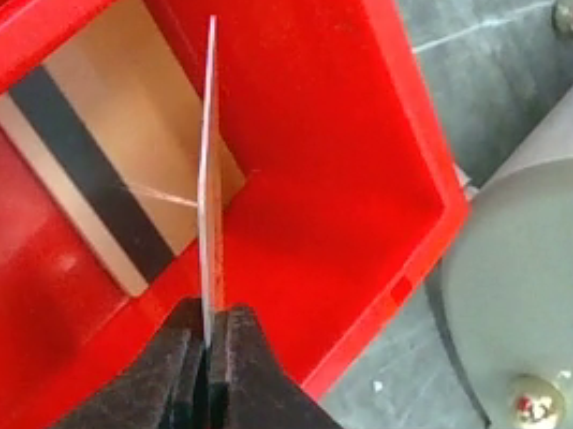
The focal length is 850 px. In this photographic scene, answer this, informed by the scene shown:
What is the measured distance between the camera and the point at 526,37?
14.76 inches

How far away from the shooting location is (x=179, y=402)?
3.81 inches

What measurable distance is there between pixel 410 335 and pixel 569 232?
11.5 cm

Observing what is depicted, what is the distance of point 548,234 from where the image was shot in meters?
0.26

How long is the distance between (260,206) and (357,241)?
0.04 m

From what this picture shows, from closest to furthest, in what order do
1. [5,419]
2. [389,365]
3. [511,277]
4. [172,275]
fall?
[5,419]
[172,275]
[511,277]
[389,365]

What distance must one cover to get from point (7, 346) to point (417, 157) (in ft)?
0.40

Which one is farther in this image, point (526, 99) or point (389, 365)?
point (526, 99)

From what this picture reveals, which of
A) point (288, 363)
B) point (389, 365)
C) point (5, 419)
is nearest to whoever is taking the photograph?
point (288, 363)

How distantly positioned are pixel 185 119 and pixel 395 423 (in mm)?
178

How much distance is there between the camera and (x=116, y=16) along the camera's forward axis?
0.756ft

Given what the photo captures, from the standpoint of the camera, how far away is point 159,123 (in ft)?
0.81

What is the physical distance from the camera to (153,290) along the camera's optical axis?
0.26 metres

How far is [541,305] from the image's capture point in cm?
28.8

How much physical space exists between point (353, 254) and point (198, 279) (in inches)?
2.01

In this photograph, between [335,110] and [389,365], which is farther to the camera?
[389,365]

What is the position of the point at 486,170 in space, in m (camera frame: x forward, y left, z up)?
(0.372, -0.087, 0.019)

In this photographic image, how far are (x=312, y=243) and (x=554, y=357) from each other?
11.6 centimetres

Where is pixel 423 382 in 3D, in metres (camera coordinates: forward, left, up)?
(0.369, -0.059, -0.073)

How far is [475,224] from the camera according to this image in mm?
287

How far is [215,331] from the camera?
12.7 cm

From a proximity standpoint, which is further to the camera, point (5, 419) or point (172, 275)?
point (172, 275)

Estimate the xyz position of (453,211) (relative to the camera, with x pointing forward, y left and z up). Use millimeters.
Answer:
(230, -45, 1)
